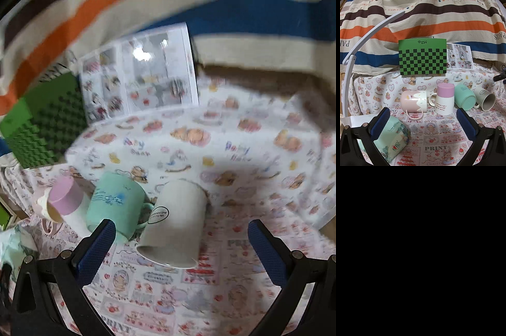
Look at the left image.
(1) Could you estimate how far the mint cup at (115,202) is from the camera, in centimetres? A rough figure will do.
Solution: It's 22 cm away.
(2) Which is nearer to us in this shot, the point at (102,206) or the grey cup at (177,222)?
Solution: The grey cup at (177,222) is in front.
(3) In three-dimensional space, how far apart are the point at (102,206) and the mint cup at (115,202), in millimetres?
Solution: 19 mm or so.
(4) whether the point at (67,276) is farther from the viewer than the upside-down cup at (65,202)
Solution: no
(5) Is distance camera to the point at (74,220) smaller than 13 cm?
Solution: no
